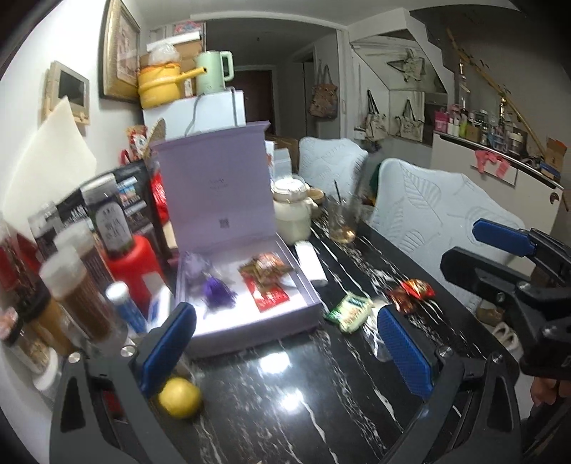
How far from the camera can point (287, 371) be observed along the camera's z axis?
0.888 feet

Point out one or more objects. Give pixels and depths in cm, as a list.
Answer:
- purple tassel sachet (216, 290): 36.3 cm
- open lilac box (293, 314): 30.2 cm
- yellow lemon (180, 397): 19.1 cm
- green packet (352, 309): 33.9 cm

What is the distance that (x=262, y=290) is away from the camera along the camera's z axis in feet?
1.30

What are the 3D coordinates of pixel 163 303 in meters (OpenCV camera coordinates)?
(-0.174, 0.089, 0.271)

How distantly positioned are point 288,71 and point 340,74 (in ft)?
5.81

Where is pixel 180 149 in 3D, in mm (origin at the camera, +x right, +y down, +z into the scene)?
(-200, -177, 361)

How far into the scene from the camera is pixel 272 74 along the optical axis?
3016 mm

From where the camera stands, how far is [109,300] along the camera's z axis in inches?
7.95

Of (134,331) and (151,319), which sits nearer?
(134,331)

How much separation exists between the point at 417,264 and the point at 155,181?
70.2 centimetres

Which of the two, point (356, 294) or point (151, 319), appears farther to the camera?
point (356, 294)

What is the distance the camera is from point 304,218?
492 mm

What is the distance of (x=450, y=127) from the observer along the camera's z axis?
114.4 centimetres

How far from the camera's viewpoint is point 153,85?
66.0 centimetres

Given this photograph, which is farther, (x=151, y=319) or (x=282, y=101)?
(x=282, y=101)

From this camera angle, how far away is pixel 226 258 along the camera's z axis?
1.528ft

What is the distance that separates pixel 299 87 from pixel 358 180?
2.92 m

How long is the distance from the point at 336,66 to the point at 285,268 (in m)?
2.22
